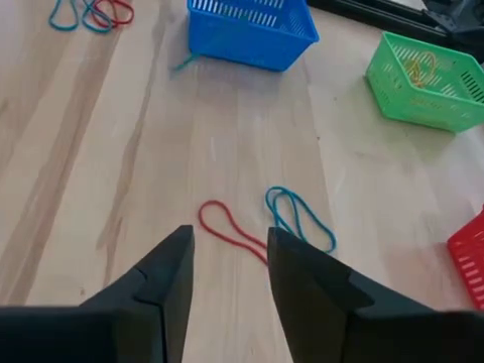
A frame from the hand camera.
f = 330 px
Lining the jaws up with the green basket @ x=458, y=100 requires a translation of 11 inches right and 1 inch up.
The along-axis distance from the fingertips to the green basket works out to 11 inches.
